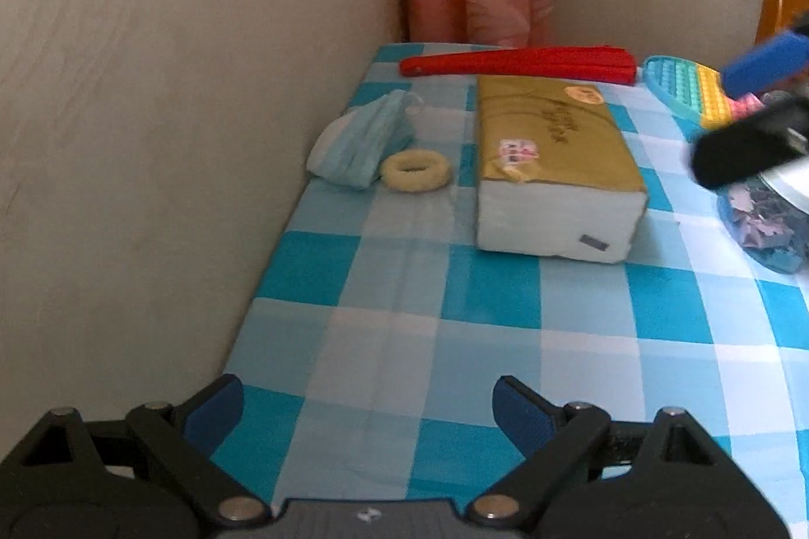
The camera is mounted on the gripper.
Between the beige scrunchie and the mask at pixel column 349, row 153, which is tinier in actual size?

The beige scrunchie

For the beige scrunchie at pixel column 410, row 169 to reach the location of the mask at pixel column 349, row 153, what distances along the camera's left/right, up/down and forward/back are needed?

Left: 0.045 meters, up: 0.010 meters and back: 0.007 meters

